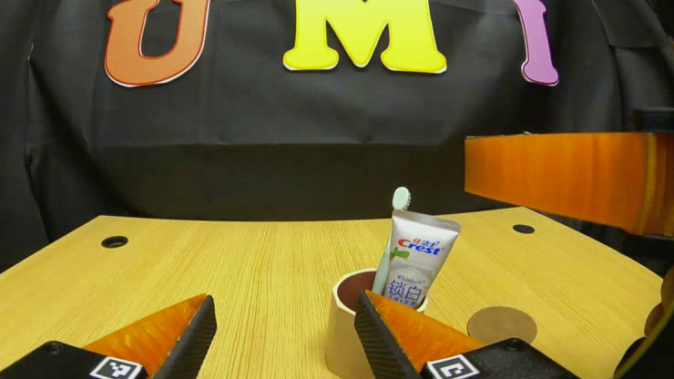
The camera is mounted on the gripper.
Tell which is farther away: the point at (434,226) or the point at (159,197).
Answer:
The point at (159,197)
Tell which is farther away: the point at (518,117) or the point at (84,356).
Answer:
The point at (518,117)
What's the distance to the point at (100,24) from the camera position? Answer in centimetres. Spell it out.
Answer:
Forty centimetres
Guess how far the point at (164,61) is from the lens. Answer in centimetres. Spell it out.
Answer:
Forty-seven centimetres
